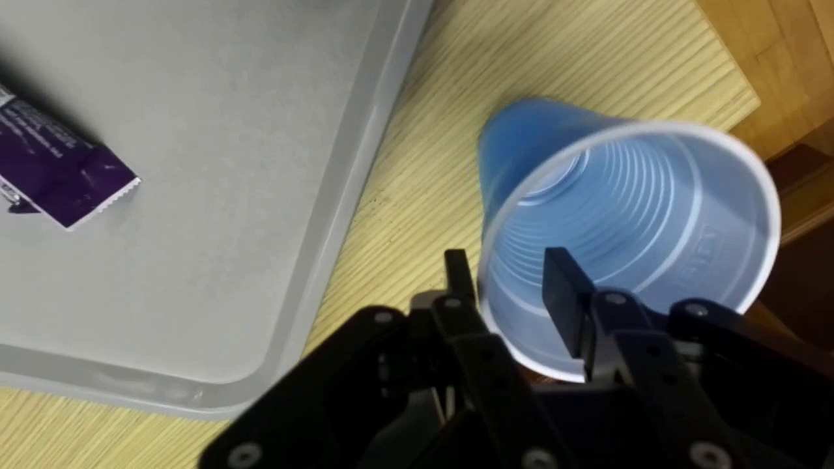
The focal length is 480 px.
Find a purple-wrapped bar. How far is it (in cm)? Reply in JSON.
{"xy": [81, 176], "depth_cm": 22.5}
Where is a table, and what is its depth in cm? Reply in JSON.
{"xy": [417, 215], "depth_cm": 27.0}
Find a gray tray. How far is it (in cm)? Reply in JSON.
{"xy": [215, 215], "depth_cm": 25.8}
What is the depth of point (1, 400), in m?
0.322
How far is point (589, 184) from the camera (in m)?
0.233
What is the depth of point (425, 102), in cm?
23.7
